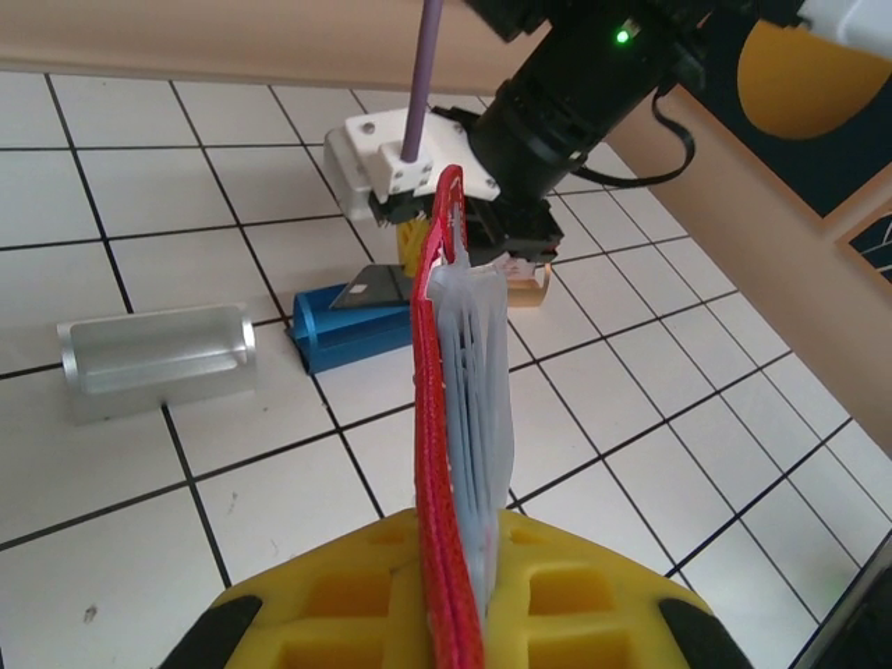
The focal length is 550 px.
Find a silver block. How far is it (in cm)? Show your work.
Location: (158, 356)
Endpoints: (153, 312), (166, 403)
Apparent span = √((166 − 153)² + (403 − 312)²) = 92 px
Real span ≈ 5.8 cm
Distance from the camera = focal length × real span ÷ apparent span = 550 × 5.8 ÷ 92 = 34.7 cm
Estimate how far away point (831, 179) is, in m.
0.680
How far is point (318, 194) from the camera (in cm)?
52.0
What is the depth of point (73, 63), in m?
0.505
